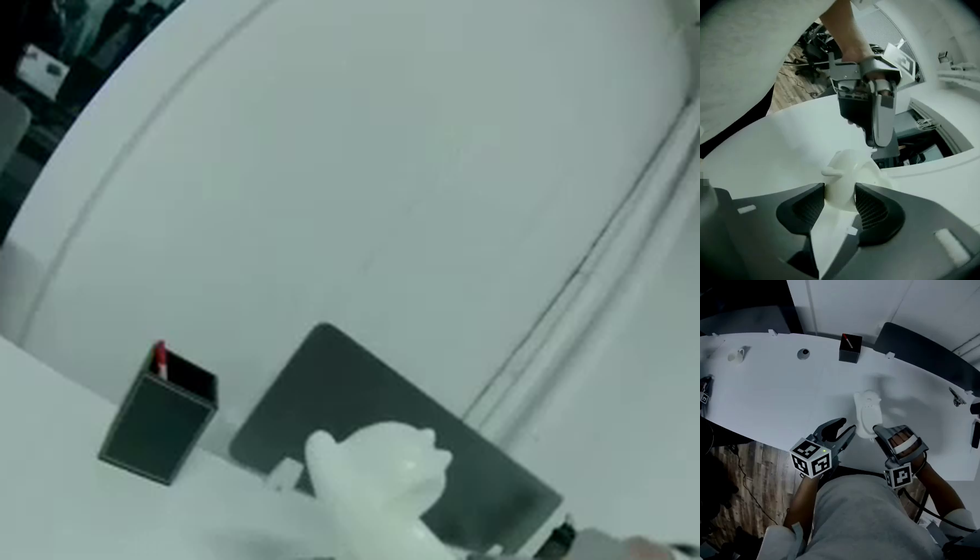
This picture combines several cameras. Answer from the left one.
From where this photo was taken, how far away is the box at <159, 421> in centimeters? Answer: 31.6 cm
How far away from the viewer does point <533, 223> sit in centimeters? Answer: 84.4 cm
Which is closest to the camera between point <571, 240> and point <208, 210>? Answer: point <208, 210>
Find the distance between point <512, 445> and the camera. (in centimeters) Answer: 88.8 cm
What is the distance between the camera and point <531, 347> in centimeters? Answer: 84.9 cm
what depth is point <636, 426> at
(in centimeters) Answer: 78.5 cm
What's the 3D distance the box at <159, 421> to point <531, 347> in centimeters? Answer: 86.6 cm
